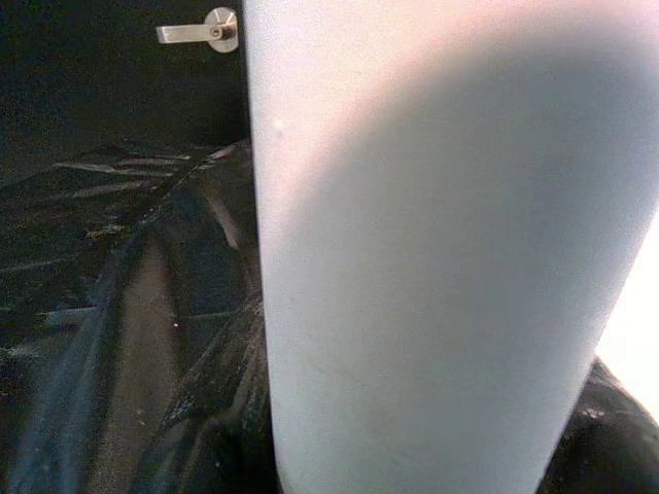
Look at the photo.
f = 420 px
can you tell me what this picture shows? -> a big pale, smooth panel-like object fills much of the view, with shiny dark plastic-looking sheeting around it and a dark door with a metal handle behind.
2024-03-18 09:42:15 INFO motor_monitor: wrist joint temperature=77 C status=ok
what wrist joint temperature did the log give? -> the log gave a wrist joint temperature of 77 c.
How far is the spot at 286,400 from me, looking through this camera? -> 60 millimeters, roughly.
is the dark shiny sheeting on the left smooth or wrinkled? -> it's wrinkled, with lots of creases and folds.
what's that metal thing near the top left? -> it's a silver lever-style door handle.
